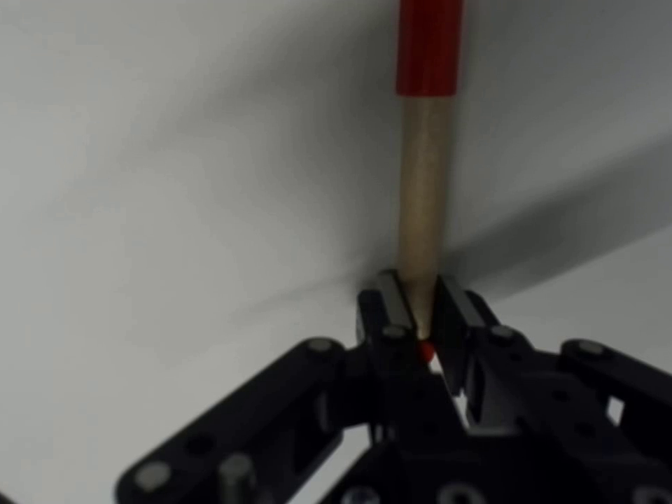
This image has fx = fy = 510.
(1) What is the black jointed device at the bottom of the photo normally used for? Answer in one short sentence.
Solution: It is used to grip and hold objects.
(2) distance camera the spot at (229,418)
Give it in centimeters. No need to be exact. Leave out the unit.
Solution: 10
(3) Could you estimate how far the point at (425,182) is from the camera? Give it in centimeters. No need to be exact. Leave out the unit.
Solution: 15
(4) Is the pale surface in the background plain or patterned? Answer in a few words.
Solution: Plain, with soft shadows
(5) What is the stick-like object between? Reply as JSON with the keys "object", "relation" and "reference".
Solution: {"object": "stick-like object", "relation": "between", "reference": "black gripper jaws"}
